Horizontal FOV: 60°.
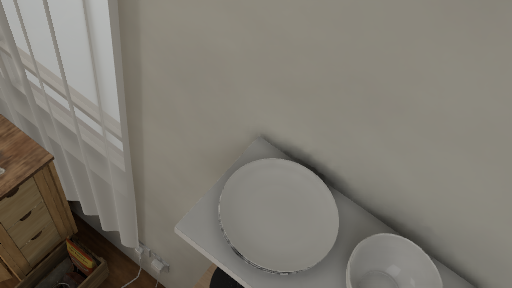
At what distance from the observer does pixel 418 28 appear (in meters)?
0.513

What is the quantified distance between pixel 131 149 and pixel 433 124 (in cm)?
87.7

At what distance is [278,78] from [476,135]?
0.980 feet

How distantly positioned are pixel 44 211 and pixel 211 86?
3.871 feet

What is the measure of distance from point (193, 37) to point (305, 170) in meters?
0.302

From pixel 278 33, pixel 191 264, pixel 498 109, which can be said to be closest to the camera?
pixel 498 109

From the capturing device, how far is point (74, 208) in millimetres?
2096

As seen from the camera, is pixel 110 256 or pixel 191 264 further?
pixel 110 256

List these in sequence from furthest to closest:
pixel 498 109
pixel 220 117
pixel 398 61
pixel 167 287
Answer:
pixel 167 287 > pixel 220 117 > pixel 398 61 > pixel 498 109

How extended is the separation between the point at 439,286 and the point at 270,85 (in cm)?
40.4

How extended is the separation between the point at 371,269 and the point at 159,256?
48.18 inches

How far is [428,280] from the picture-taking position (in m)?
0.682

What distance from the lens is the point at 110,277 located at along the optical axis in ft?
6.603

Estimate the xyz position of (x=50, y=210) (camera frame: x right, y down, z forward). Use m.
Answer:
(-0.797, 0.258, 1.713)

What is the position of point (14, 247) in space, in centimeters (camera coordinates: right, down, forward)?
(-90.2, 38.7, 165.1)

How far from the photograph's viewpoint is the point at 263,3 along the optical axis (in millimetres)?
625

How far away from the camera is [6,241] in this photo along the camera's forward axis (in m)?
1.581

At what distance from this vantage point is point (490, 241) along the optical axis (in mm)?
661

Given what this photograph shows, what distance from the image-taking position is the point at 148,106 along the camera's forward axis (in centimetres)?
101.9

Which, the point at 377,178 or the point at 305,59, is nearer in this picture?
the point at 305,59

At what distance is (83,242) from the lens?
2.076 metres

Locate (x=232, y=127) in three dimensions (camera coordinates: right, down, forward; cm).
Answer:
(-4.6, -3.3, 87.1)
